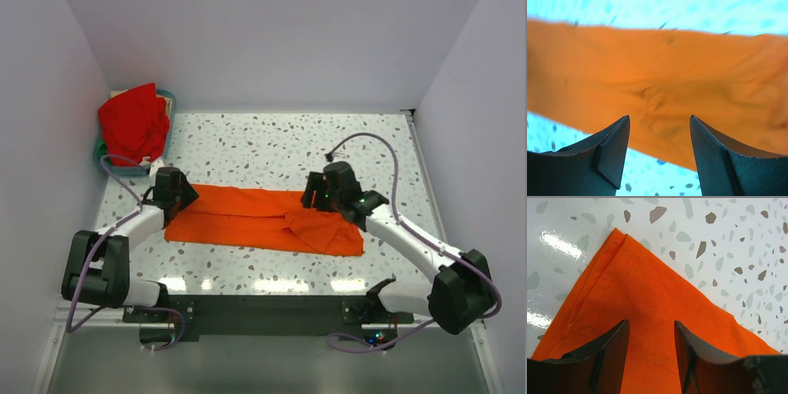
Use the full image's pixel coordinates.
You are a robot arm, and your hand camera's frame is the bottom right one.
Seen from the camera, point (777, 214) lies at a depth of 272 millimeters.
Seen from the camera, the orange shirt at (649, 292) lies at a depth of 185 millimeters.
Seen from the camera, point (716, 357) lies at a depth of 67 millimeters.
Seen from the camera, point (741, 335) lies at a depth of 250 millimeters.
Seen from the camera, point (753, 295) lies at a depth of 267 millimeters.
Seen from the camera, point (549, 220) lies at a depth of 142 millimeters.
